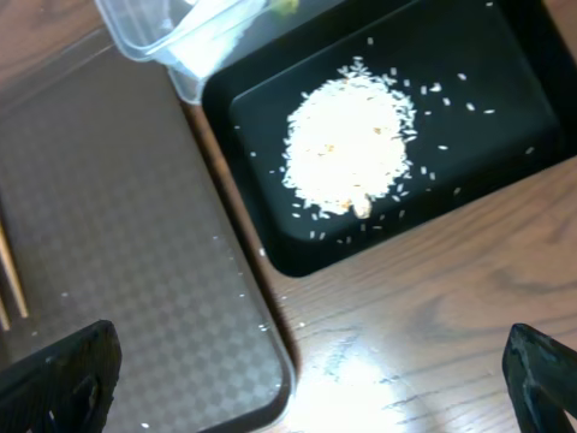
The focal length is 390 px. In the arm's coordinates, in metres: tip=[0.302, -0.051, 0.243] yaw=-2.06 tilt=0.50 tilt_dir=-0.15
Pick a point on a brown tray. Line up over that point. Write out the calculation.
Brown tray: at (118, 241)
Spot straight below the gripper: (359, 265)
Gap right in the image ≈ -0.238 m
Gap up in the image ≈ 0.019 m
Image right, in the arm's axes = (cos(yaw), sin(yaw)) = (cos(-2.06), sin(-2.06)) = (-0.470, -0.883)
Image up, in the arm's axes = (-sin(yaw), cos(yaw)) = (0.883, -0.470)
Move = gap right × image right + gap up × image up = -0.238 × (-0.470, -0.883) + 0.019 × (0.883, -0.470) = (0.129, 0.201) m
Target = tip + move = (0.302, -0.051) + (0.129, 0.201) = (0.431, 0.150) m
Distance to move = √(0.129² + 0.201²) = 0.239 m
Lined up to begin with (within 0.02 m)? 0.239 ≥ 0.02, so no
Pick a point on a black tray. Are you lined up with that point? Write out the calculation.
Black tray: at (525, 98)
Spot straight below the gripper: (359, 265)
Gap right in the image ≈ 0.136 m
Gap up in the image ≈ 0.139 m
Image right, in the arm's axes = (cos(yaw), sin(yaw)) = (cos(-2.06), sin(-2.06)) = (-0.470, -0.883)
Image up, in the arm's axes = (-sin(yaw), cos(yaw)) = (0.883, -0.470)
Move = gap right × image right + gap up × image up = 0.136 × (-0.470, -0.883) + 0.139 × (0.883, -0.470) = (0.059, -0.185) m
Target = tip + move = (0.302, -0.051) + (0.059, -0.185) = (0.361, -0.236) m
Distance to move = √(0.059² + (-0.185)²) = 0.194 m
Lined up (within 0.02 m)? 0.194 ≥ 0.02, so no
